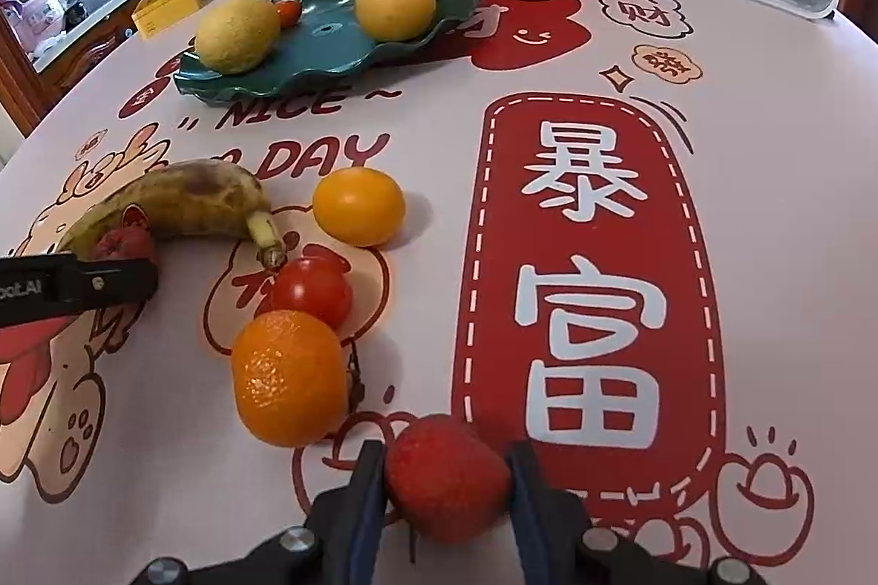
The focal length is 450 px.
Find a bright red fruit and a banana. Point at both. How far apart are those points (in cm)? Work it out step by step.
Bright red fruit: at (446, 482), depth ~ 9.5 cm
Banana: at (199, 197), depth ~ 16.8 cm
Offset in the image plane ~ 14.0 cm
Depth offset = 16.8 - 9.5 = 7.3 cm
Distance = sqrt(offset in the image plane**2 + depth offset**2) = sqrt(14.0**2 + 7.3**2) = 15.8 cm
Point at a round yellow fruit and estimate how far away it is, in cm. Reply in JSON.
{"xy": [392, 3], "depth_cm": 22.4}
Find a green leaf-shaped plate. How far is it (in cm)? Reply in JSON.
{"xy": [326, 47], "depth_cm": 26.8}
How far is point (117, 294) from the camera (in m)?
0.143
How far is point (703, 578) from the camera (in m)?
0.064
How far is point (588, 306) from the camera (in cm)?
15.2
